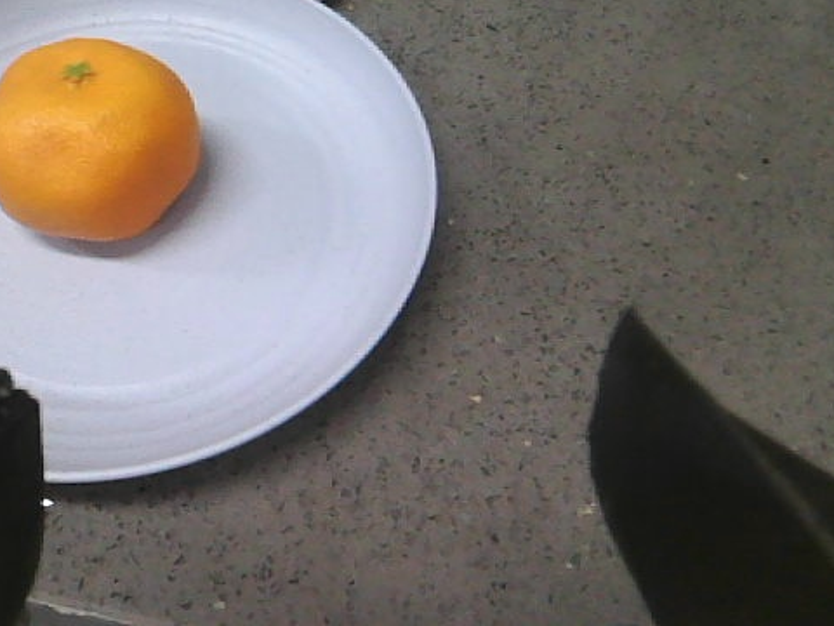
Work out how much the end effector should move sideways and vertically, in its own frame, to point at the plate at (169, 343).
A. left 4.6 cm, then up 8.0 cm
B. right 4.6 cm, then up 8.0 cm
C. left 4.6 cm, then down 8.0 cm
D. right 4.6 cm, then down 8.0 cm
C.
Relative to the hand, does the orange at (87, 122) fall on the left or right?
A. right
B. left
B.
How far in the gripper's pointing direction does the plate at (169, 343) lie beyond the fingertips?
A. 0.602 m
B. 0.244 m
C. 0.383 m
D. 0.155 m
D.
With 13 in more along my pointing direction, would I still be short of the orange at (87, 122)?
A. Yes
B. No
B.
